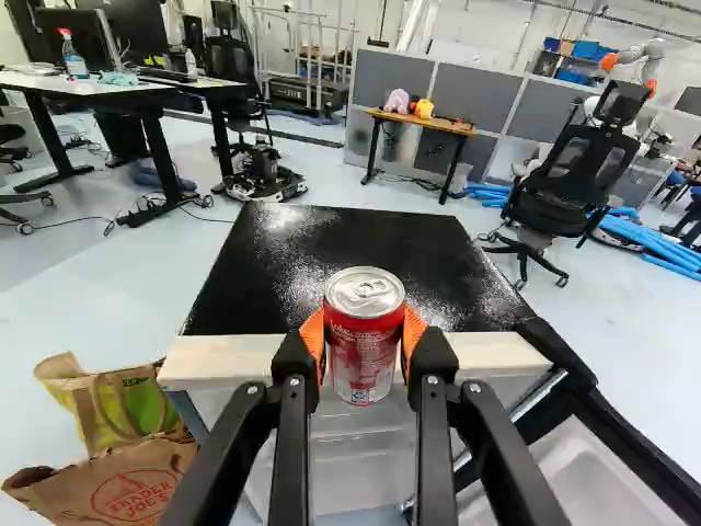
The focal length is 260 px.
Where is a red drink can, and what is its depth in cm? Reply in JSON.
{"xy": [364, 296], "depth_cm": 17.5}
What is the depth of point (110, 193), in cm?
201.6
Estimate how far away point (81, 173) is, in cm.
222.5
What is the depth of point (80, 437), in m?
0.753
